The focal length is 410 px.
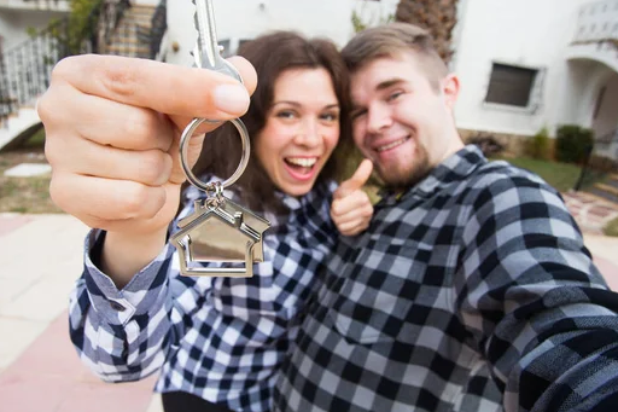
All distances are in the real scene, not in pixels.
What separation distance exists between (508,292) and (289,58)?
1281 millimetres

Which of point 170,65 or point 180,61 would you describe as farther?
point 180,61

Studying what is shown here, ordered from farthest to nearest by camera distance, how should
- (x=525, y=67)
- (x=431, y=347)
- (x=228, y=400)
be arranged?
1. (x=525, y=67)
2. (x=228, y=400)
3. (x=431, y=347)

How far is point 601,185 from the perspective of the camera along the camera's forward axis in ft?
33.1

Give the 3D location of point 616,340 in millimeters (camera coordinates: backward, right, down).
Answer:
(-814, 582, 254)

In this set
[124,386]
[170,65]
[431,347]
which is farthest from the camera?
[124,386]

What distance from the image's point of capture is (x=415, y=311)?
130 centimetres

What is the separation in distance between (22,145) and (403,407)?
466 inches

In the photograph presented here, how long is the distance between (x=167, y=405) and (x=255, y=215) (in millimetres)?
1406

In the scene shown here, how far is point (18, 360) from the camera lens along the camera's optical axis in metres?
3.07

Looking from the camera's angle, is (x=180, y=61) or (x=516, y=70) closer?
(x=180, y=61)

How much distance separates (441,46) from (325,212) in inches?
170

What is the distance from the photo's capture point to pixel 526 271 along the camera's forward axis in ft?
3.35

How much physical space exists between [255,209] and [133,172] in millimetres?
1007

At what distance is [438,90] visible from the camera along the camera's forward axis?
6.34 feet

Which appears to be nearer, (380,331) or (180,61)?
(380,331)

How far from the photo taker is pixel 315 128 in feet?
5.91

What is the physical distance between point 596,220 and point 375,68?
791cm

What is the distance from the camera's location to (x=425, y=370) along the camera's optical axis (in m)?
1.27

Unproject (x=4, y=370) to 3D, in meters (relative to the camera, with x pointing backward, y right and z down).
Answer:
(-2.97, -2.28, 1.23)

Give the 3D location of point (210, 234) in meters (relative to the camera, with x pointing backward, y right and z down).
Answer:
(-1.00, -0.24, 0.07)

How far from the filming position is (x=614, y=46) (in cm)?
1182

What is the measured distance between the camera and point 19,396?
277cm
